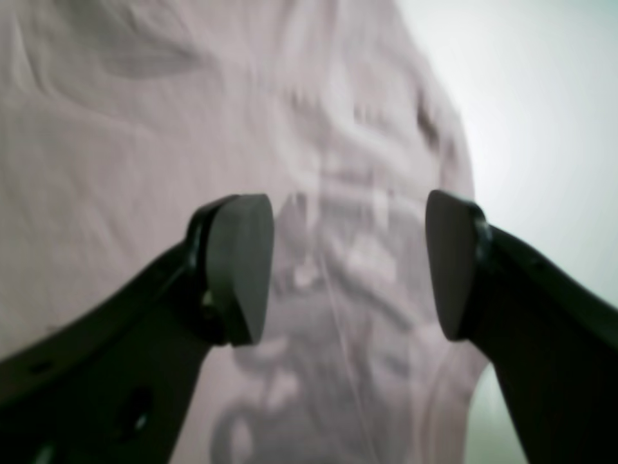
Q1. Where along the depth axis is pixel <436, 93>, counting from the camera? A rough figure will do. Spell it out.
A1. Two hundred sixty millimetres

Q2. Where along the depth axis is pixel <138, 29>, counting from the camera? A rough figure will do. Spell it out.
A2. Two hundred thirty-two millimetres

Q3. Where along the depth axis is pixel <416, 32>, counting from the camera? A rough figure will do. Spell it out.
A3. Two hundred sixty-one millimetres

